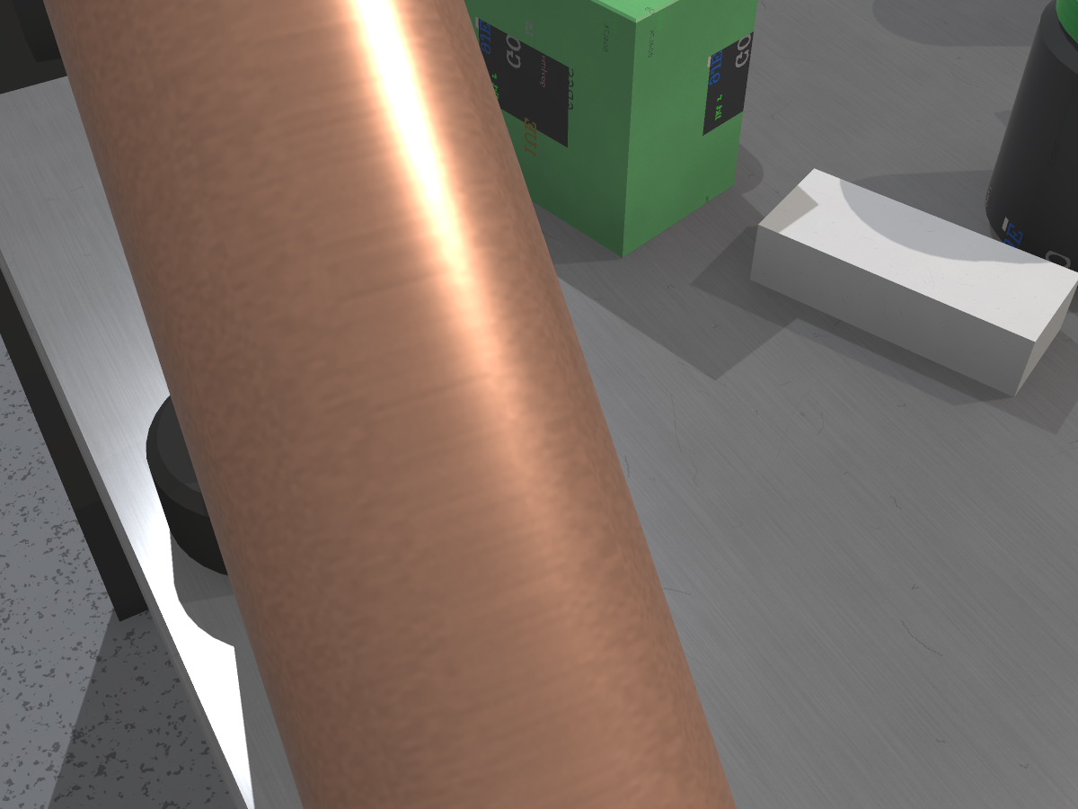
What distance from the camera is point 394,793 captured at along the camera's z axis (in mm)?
110

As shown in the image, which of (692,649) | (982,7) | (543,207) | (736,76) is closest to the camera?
(692,649)

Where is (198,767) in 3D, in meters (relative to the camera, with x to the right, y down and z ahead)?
(-0.310, 0.331, 1.170)

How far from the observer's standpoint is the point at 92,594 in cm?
130.3

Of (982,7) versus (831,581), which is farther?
(982,7)

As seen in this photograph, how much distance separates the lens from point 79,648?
1.26 metres

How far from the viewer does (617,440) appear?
0.42 meters

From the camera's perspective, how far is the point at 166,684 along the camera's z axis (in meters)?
1.23

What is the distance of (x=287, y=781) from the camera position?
33.4 cm

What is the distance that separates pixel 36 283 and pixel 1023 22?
45.1 cm

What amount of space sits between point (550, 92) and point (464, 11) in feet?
1.12

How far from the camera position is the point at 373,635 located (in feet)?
0.36

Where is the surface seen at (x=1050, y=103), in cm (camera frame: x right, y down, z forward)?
(17.3, -10.2, 43.4)

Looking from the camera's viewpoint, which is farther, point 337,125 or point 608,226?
point 608,226

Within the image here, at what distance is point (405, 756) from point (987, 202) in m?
0.43

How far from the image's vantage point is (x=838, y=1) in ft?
2.01

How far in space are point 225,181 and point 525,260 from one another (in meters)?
0.03
